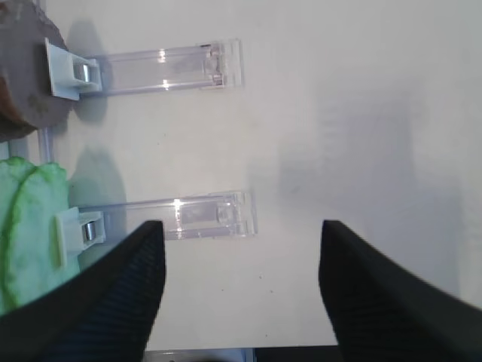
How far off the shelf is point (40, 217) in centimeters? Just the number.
7.2
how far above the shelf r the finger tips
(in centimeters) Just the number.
18.3
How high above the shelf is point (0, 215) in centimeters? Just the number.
10.2
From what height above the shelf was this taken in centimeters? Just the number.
30.3
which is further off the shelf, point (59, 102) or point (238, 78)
point (59, 102)
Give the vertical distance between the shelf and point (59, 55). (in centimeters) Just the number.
4.0
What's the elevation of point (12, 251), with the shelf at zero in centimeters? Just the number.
10.6
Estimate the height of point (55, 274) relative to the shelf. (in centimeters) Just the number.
6.2
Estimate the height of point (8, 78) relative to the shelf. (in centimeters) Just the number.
8.5
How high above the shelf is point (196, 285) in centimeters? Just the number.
0.0
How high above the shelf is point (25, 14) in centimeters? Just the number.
6.1
